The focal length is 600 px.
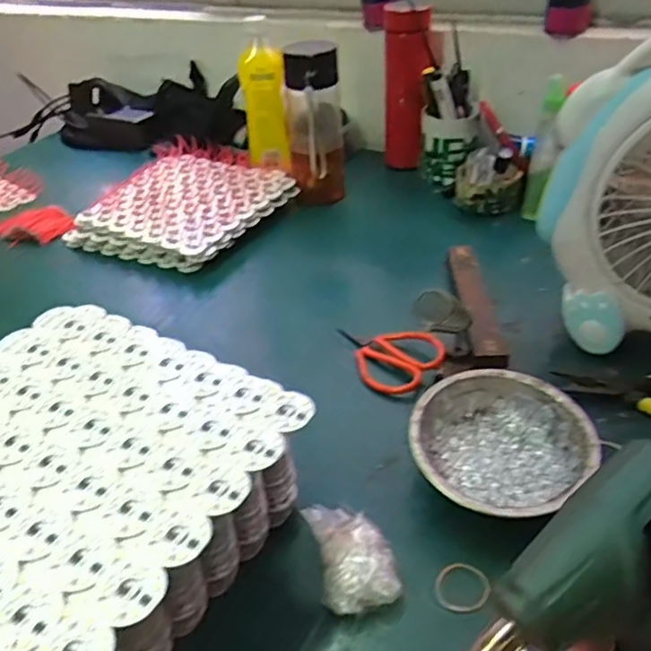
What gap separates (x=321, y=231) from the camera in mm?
803

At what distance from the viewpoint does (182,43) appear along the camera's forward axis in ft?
3.494

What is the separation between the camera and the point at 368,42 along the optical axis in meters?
0.858

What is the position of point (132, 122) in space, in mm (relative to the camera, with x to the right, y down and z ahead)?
(-335, -352, 1036)

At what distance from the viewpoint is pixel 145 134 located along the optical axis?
3.383ft

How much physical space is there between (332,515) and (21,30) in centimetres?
124.9

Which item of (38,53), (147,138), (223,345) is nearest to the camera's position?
(223,345)

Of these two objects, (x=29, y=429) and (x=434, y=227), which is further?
(x=434, y=227)

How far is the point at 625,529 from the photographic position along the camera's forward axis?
0.207 metres

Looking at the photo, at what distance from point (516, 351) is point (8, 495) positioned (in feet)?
1.331

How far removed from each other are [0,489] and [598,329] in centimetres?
46.6

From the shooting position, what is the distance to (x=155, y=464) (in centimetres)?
31.9

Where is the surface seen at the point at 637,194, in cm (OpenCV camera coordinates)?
(23.9, -10.1, 45.8)

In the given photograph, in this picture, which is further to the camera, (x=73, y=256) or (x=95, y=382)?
(x=73, y=256)

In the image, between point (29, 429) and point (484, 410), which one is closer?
point (29, 429)

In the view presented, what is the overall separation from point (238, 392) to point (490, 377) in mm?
215

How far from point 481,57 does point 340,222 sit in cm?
28.6

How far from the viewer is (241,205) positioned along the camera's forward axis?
77.3 centimetres

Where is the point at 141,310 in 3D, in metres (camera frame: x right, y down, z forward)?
(-0.231, -0.019, 0.748)

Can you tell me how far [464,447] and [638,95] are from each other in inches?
11.31

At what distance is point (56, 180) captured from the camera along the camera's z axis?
3.760 feet

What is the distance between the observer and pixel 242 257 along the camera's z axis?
0.771 m

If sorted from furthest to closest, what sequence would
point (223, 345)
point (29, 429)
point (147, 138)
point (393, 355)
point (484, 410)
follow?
point (147, 138)
point (223, 345)
point (393, 355)
point (484, 410)
point (29, 429)
